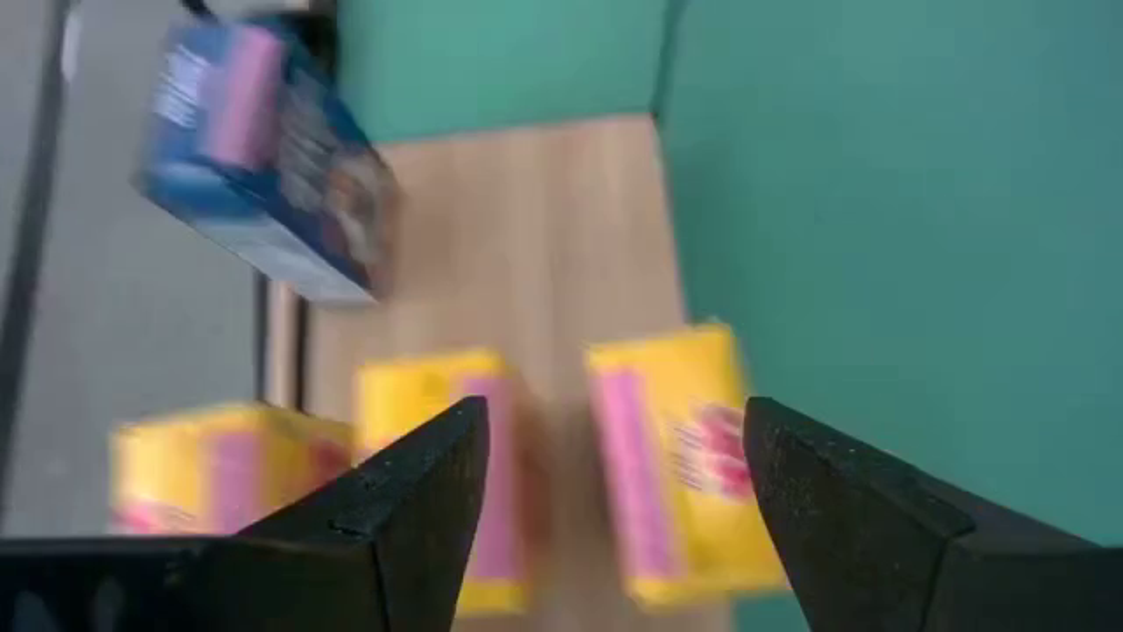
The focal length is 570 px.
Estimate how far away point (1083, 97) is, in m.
0.355
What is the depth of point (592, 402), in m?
0.280
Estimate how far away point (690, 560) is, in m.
0.142
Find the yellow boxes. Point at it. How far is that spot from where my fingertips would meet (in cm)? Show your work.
Where the fingertips would meet: at (619, 420), depth: about 11.0 cm
Yellow boxes: at (676, 460), depth: about 14.9 cm
Ahead = object depth - fingertip depth = 14.9 - 11.0 = 3.9 cm
Right of the fingertips: about 1.9 cm
Down from the fingertips: about 1.7 cm
Total distance = sqrt(ahead^2 + right^2 + down^2) = sqrt(3.9^2 + 1.9^2 + 1.7^2) = 4.7 cm
